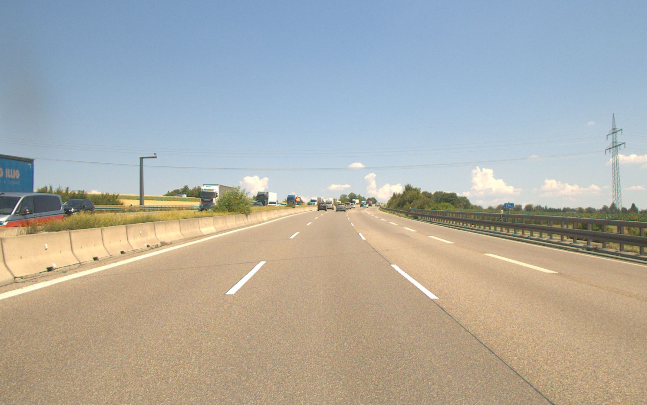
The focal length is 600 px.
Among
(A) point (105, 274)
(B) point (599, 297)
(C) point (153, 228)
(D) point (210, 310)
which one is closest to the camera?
(D) point (210, 310)

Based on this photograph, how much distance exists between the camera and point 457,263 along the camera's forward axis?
16732 mm

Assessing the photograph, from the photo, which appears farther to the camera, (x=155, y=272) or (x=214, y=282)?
(x=155, y=272)

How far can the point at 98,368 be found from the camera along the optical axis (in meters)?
5.57

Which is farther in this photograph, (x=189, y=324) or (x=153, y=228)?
(x=153, y=228)

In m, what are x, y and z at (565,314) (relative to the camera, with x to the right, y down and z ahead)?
(3.55, 1.57, 8.71)

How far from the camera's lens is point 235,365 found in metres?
5.80

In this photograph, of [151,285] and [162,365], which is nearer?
[162,365]

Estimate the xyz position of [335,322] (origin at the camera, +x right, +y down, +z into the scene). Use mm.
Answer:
(164, 1502, 7847)

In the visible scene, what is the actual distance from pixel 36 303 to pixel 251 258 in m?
8.37

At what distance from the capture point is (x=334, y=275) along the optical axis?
44.3ft

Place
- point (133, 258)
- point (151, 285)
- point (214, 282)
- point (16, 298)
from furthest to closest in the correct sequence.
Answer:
point (133, 258), point (214, 282), point (151, 285), point (16, 298)

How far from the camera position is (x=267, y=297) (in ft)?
33.1

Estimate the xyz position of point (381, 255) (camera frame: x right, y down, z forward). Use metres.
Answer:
(1.86, 1.62, 19.06)

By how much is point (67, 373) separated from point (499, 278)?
32.7 ft

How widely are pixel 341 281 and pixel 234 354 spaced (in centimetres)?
639

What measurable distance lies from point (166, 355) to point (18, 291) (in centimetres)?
543

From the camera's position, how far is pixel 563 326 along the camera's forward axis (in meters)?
7.87

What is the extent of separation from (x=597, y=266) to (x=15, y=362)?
14.7 meters

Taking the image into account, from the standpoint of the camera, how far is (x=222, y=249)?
2037 cm

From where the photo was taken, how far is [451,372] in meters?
5.57

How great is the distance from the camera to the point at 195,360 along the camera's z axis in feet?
19.3

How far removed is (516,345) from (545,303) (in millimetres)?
3443
